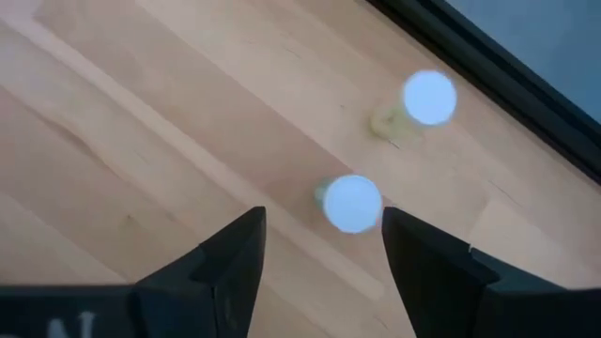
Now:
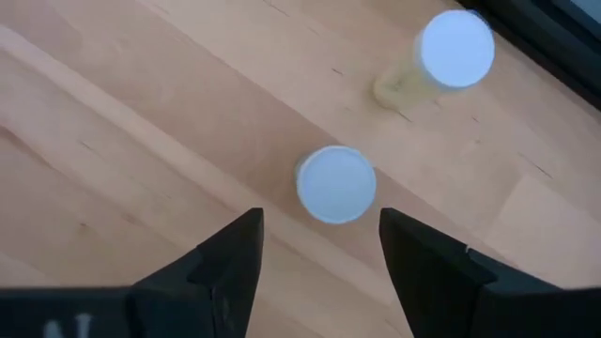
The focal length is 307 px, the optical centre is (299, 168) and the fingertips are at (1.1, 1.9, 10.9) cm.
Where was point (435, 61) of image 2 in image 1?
[414, 105]
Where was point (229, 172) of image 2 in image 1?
[254, 183]
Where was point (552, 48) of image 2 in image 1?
[512, 98]
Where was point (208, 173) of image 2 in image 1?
[236, 183]
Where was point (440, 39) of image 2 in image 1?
[418, 91]
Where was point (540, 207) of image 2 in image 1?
[506, 225]
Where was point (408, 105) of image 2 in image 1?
[398, 136]
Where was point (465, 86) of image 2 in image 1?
[435, 124]
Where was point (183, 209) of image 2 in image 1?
[213, 211]
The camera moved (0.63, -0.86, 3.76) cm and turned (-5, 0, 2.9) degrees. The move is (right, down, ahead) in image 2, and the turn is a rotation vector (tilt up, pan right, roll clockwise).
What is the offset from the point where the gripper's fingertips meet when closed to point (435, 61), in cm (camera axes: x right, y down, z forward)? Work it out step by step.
Match in image 1: (414, 105)
Lens distortion: small
With the camera's turn undone = (414, 105) rotated by (5, 0, -2.9) degrees = (413, 71)
Disparity in x = 413 - 435 = -22 px
Pixels from centre = 413 - 299 = 114 px
Depth = (focal length · move right - pixels from centre · move ahead) / disparity = (307 · 0.63 - 114 · 3.76) / (-22) = (193.41 - 428.64) / (-22) = -235.23 / (-22) = 10.7 cm
Right of the camera = (x - centre x) · depth / focal length = (435 - 299) · 10.7 / 307 = 4.7 cm
Down from the camera = (y - centre y) · depth / focal length = (61 - 168) · 10.7 / 307 = -3.7 cm
Offset = (right, down, depth) - fingertips = (4.7, -3.7, 10.7) - (1.1, 1.9, 10.9) = (3.6, -5.6, -0.2) cm
Is that point where the fingertips would close? no
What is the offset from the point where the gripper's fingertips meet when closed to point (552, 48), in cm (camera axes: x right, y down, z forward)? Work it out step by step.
Match in image 1: (512, 98)
Lens distortion: small
With the camera's turn undone = (512, 98) rotated by (5, 0, -2.9) degrees = (513, 58)
Disparity in x = 513 - 552 = -39 px
Pixels from centre = 513 - 299 = 214 px
Depth = (focal length · move right - pixels from centre · move ahead) / disparity = (307 · 0.63 - 214 · 3.76) / (-39) = (193.41 - 804.64) / (-39) = -611.23 / (-39) = 15.7 cm
Right of the camera ≈ 13.2 cm
Down from the camera ≈ -6.3 cm
Offset = (right, down, depth) - fingertips = (13.2, -6.3, 15.7) - (1.1, 1.9, 10.9) = (12.1, -8.2, 4.8) cm
Is that point where the fingertips would close? no
